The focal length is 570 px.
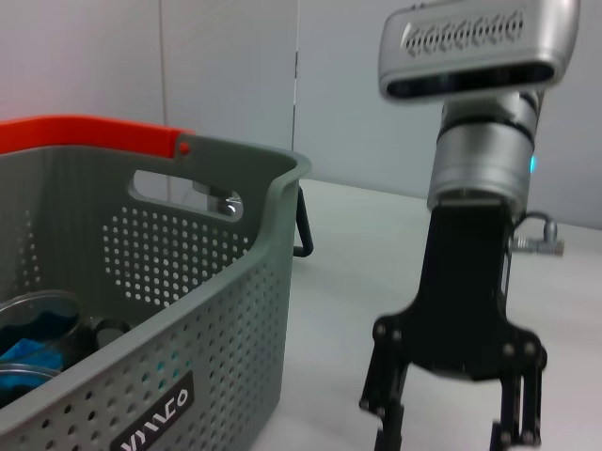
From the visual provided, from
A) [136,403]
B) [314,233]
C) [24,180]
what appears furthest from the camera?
[314,233]

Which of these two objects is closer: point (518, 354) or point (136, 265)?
point (518, 354)

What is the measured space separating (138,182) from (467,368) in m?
0.437

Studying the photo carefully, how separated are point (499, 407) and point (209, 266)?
0.254m

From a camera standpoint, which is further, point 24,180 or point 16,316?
point 24,180

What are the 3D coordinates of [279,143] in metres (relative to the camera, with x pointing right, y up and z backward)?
(-0.025, 0.142, -0.943)

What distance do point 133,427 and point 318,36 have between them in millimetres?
780

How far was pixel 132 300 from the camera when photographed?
514mm

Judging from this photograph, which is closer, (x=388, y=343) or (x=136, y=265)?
(x=388, y=343)

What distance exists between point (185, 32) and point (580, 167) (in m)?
0.569

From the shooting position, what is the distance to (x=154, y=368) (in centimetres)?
26.6

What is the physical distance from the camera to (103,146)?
18.72 inches

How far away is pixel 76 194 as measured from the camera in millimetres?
489

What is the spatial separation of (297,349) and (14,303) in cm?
23.1

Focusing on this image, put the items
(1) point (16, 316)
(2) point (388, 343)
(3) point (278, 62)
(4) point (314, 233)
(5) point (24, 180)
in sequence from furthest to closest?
(3) point (278, 62)
(4) point (314, 233)
(5) point (24, 180)
(1) point (16, 316)
(2) point (388, 343)

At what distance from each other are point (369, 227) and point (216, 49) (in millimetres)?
306

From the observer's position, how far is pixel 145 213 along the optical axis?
1.582ft

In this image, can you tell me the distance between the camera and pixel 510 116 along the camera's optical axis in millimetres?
319

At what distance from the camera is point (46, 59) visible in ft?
1.575

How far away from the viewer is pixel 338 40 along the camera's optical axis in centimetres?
91.0

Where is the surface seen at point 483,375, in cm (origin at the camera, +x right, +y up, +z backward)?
(9.1, -7.1, -27.9)

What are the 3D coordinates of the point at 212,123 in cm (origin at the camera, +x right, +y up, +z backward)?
(-10.6, 13.6, -73.3)

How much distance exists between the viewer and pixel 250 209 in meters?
0.433
